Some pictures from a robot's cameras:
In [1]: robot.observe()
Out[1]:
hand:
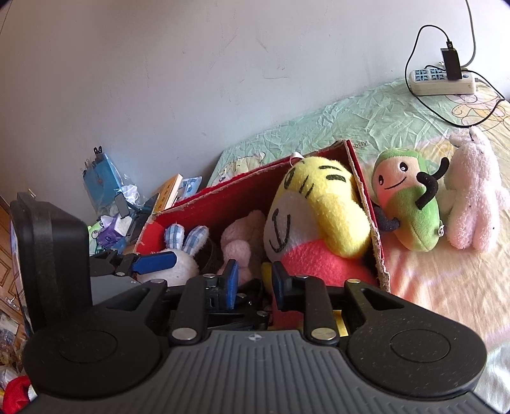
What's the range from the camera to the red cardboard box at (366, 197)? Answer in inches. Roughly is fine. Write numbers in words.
Six inches.
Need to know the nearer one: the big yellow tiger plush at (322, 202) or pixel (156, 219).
The big yellow tiger plush at (322, 202).
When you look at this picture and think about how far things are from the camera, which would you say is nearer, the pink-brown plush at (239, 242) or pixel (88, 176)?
The pink-brown plush at (239, 242).
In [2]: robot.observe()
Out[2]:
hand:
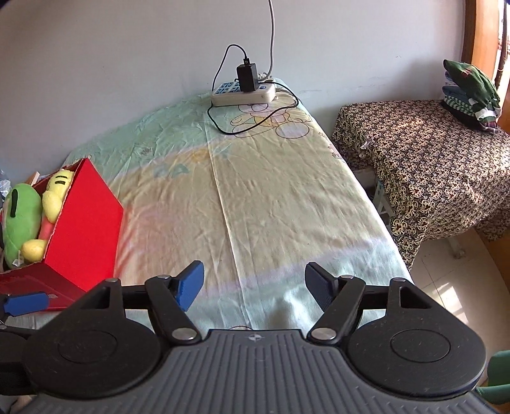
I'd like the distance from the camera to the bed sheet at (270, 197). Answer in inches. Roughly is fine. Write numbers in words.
Fourteen inches.
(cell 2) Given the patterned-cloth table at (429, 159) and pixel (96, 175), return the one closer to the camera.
Pixel (96, 175).
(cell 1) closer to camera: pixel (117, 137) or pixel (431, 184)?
Pixel (431, 184).
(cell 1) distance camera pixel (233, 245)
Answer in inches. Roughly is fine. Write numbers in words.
Nine inches.
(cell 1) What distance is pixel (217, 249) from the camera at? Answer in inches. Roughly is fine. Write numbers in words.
Thirteen inches.
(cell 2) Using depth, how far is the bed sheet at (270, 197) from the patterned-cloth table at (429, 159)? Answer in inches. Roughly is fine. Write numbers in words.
Nineteen inches.
